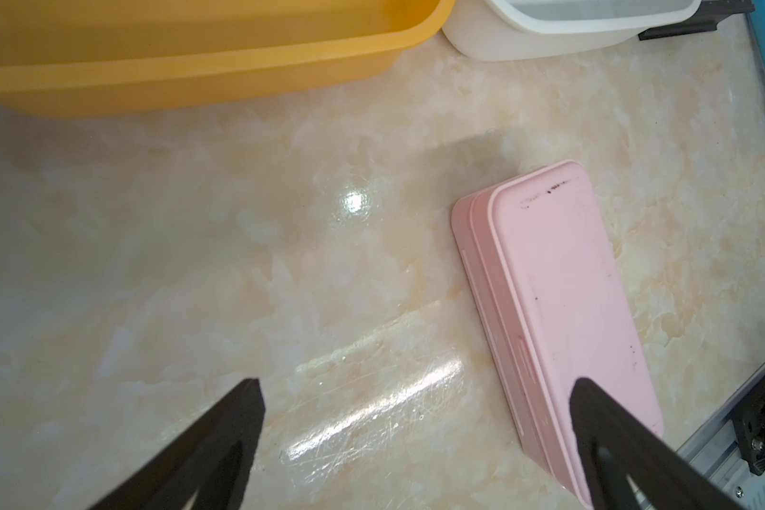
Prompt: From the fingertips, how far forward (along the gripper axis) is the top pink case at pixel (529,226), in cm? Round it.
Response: approximately 11 cm

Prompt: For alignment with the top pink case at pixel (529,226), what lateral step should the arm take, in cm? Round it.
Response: right: 7 cm

